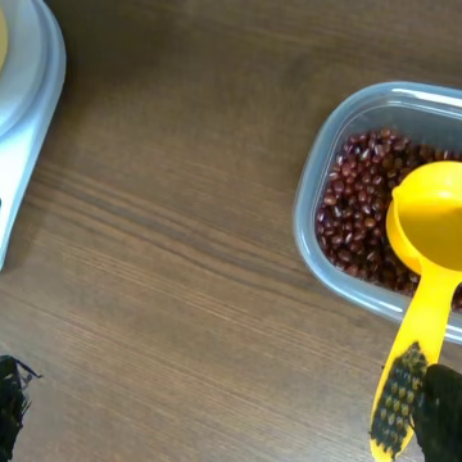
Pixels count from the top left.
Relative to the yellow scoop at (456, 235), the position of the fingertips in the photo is lower.
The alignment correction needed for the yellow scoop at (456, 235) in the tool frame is 5.1in right and 1.1in down.
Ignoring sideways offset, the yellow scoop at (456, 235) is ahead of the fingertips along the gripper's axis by 5.5in.
